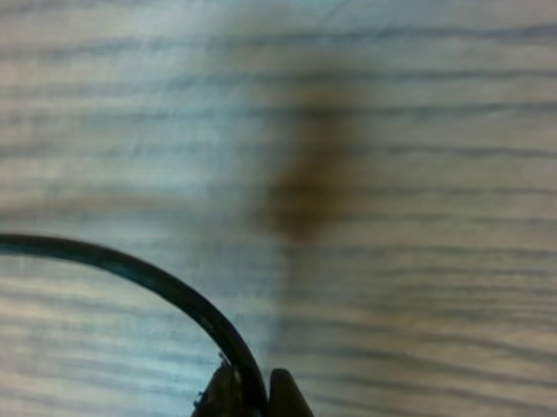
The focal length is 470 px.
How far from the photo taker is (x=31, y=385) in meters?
0.141

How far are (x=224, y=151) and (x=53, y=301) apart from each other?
67 millimetres

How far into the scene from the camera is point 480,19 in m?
0.114

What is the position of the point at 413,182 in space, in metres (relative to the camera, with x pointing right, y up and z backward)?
(0.035, 0.007, -0.125)

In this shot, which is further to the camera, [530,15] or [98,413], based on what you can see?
[98,413]

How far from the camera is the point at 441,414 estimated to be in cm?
14.3

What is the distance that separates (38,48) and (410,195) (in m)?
0.102

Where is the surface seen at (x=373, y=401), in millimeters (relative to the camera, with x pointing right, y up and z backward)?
(29, -59, -142)

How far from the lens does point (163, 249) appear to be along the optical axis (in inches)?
5.10

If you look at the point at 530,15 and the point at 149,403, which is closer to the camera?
the point at 530,15

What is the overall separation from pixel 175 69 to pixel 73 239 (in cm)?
5.5

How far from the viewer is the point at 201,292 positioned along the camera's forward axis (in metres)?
0.133

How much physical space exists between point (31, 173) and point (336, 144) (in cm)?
8.1

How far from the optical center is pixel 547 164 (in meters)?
0.123

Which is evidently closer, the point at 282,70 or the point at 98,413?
the point at 282,70

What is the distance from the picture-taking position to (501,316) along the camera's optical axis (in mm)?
135

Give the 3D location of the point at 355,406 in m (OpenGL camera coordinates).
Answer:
(0.023, -0.060, -0.143)

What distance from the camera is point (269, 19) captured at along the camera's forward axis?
11.4 cm

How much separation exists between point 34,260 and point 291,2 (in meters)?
0.098

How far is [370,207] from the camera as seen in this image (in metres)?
0.126

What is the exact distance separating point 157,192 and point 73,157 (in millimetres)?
24
